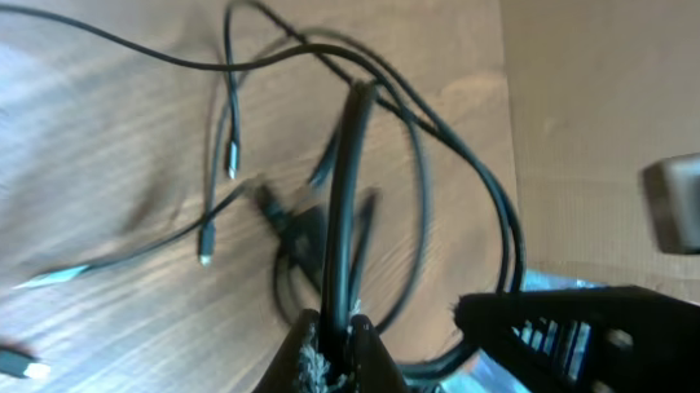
Distance of the surface at (199, 31) from the lens?
[1] 996 millimeters
[2] 564 millimeters
[3] 181 millimeters
[4] 320 millimeters
Answer: [4]
What's the 3D distance the surface at (264, 213) to the surface at (199, 31)?
[1] 546 millimeters
[2] 162 millimeters
[3] 297 millimeters
Answer: [2]
Between the surface at (84, 387) and the surface at (293, 294), what's the distance?
[1] 312 millimeters
[2] 525 millimeters
[3] 186 millimeters
[4] 882 millimeters
Answer: [3]
Judging from the image, how far is the surface at (498, 145) from the surface at (177, 61)?
[1] 368 millimeters
[2] 614 millimeters
[3] 220 millimeters
Answer: [2]
From this vantage point, how far off is the surface at (498, 145)?
[1] 526 millimeters
[2] 357 millimeters
[3] 1138 millimeters
[4] 773 millimeters
Answer: [4]
Find the distance between the surface at (488, 237) and the camera.
[1] 3807 millimeters
[2] 1314 millimeters
[3] 772 millimeters
[4] 2236 millimeters
Answer: [3]
